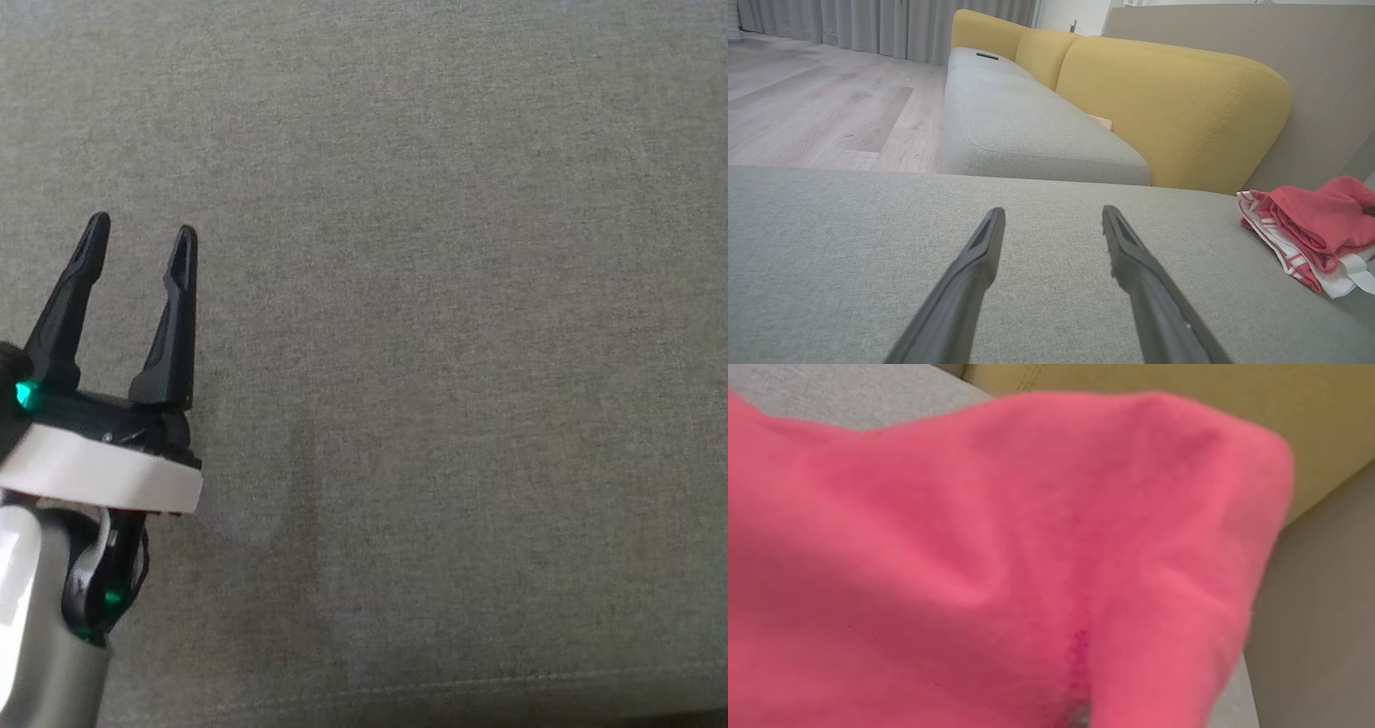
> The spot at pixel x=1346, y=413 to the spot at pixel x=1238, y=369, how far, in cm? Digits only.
9.4
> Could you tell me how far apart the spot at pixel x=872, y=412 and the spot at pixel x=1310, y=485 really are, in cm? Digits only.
36.1
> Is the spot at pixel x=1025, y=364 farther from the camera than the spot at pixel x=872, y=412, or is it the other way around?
spot at pixel x=1025, y=364
